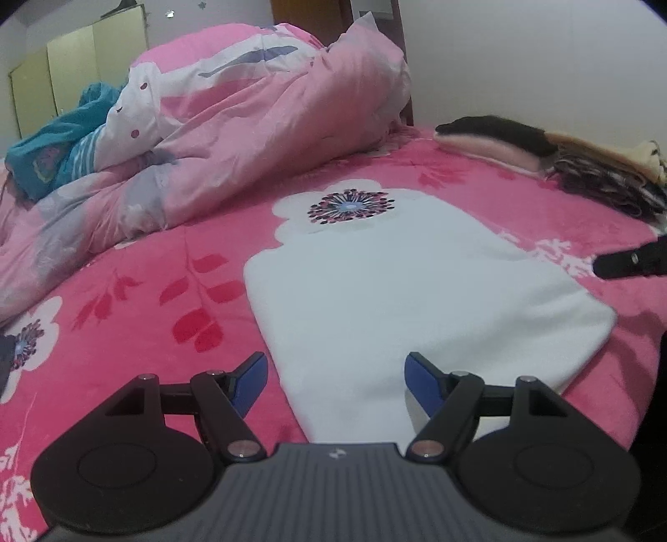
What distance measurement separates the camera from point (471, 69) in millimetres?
1345

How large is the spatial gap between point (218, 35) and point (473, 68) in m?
1.440

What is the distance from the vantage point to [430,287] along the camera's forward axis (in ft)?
0.770

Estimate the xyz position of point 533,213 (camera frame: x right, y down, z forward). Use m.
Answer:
(0.289, -0.105, 0.379)

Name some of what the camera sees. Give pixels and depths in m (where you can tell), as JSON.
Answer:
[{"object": "pink flowered bedspread", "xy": [146, 271], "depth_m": 0.420}, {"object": "heaped pink duvet", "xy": [250, 125], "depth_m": 0.555}, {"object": "white garment", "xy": [409, 292], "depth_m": 0.236}, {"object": "teal garment", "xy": [63, 146]}]

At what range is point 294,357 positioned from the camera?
0.211m

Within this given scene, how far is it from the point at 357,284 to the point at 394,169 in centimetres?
44.1

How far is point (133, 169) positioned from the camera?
0.611m

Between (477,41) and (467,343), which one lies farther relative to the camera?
(477,41)

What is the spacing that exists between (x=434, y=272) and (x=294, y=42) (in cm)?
77.0

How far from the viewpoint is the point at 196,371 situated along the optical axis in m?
0.245

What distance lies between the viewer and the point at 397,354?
0.188 meters

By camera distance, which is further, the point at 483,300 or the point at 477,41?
the point at 477,41

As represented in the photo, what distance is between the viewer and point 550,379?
0.528ft

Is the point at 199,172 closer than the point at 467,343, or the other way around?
the point at 467,343

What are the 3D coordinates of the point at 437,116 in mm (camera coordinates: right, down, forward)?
(685, -1128, 1787)

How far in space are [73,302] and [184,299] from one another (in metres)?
0.263

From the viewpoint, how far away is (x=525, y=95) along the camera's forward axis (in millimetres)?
1150
